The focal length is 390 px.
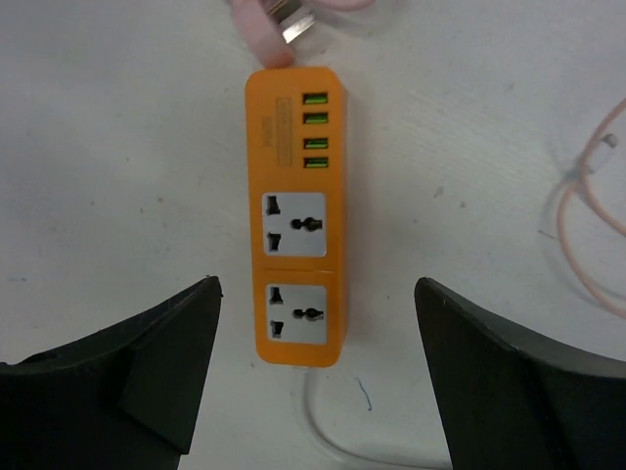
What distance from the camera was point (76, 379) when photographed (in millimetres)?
63

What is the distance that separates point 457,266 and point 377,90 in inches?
4.28

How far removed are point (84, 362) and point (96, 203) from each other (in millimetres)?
218

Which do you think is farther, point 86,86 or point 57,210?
point 57,210

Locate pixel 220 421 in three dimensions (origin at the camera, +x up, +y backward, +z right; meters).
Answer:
(-0.126, -0.268, -0.070)

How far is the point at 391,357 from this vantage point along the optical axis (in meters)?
0.238

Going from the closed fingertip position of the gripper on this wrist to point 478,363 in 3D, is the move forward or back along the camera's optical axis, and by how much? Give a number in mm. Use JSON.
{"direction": "back", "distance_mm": 60}

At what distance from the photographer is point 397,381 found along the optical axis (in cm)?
24.0

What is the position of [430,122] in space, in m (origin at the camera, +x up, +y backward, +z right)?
(0.064, -0.209, 0.060)

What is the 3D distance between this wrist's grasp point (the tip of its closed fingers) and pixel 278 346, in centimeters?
8.1

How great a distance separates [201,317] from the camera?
0.126 meters

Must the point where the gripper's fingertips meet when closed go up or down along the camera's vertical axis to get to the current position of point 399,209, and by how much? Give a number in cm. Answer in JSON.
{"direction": "up", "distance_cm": 3.6}

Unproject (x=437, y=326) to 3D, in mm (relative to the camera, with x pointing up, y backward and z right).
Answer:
(-27, -121, 37)

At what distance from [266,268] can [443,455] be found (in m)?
0.167

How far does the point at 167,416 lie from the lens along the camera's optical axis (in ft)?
0.324

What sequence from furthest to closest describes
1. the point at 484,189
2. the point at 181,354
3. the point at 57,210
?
the point at 57,210
the point at 484,189
the point at 181,354

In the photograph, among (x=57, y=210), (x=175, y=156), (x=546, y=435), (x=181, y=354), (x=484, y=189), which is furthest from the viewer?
(x=57, y=210)

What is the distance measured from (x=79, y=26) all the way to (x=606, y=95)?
30.0cm

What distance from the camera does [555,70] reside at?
19.4 cm

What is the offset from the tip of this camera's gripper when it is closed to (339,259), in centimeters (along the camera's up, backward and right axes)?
(0.8, -5.3, 1.1)

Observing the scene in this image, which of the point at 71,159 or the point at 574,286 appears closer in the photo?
the point at 574,286

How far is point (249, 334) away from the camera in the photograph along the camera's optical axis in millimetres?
251

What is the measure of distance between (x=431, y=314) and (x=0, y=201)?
0.300 meters

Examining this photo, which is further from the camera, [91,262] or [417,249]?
[91,262]

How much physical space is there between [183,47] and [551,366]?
0.791ft

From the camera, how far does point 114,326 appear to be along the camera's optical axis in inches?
3.74

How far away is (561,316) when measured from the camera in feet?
0.708
